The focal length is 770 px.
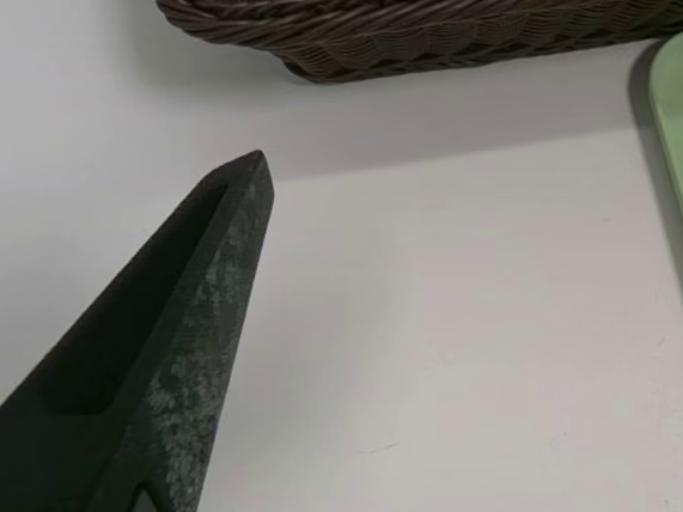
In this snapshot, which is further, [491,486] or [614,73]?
[614,73]

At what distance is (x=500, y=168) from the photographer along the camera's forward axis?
36.3 centimetres

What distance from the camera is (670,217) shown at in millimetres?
340

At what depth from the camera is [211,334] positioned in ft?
0.33

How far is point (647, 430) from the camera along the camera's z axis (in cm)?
31.1

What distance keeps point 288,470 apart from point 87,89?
0.22 meters

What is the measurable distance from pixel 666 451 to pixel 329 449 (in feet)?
0.46

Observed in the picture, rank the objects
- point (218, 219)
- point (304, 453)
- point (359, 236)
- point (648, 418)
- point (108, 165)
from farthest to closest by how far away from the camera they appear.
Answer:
point (108, 165) → point (359, 236) → point (304, 453) → point (648, 418) → point (218, 219)

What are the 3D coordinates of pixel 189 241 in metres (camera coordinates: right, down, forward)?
(-0.019, -0.002, 0.104)

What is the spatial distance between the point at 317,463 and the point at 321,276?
0.266ft

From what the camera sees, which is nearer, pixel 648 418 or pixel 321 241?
pixel 648 418

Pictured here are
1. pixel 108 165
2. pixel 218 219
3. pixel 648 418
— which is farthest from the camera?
pixel 108 165

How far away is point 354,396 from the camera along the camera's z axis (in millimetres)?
339

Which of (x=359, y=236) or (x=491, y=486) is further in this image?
(x=359, y=236)

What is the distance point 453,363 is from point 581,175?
0.11 meters

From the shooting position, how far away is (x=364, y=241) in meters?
0.36

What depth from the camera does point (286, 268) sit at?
14.36 inches

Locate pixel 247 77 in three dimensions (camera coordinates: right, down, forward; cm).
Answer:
(-4.6, -9.1, 40.4)

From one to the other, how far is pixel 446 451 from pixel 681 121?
0.19 metres

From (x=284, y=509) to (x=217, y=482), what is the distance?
30mm

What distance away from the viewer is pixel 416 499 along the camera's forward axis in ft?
1.05

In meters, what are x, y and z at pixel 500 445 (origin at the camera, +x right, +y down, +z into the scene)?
(0.067, 0.079, 0.320)

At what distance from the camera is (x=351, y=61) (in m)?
0.36
